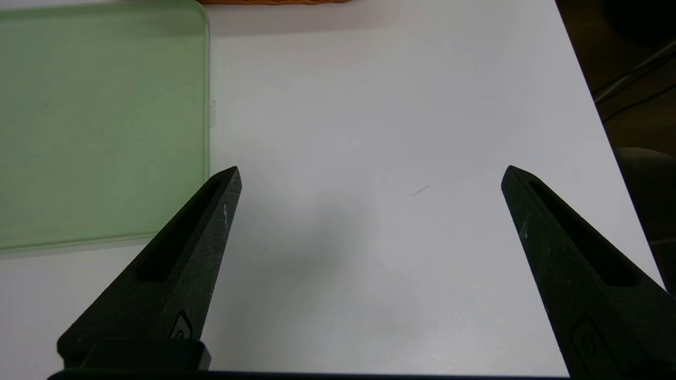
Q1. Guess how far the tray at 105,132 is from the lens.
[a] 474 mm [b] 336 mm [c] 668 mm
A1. b

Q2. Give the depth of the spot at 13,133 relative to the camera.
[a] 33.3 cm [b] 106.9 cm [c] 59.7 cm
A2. a

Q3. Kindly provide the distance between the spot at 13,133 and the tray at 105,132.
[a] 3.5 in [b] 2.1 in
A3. a

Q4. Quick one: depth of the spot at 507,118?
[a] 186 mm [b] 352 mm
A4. b

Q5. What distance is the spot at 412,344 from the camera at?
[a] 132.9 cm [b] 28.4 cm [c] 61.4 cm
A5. b

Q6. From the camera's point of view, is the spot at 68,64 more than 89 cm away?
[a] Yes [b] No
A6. b

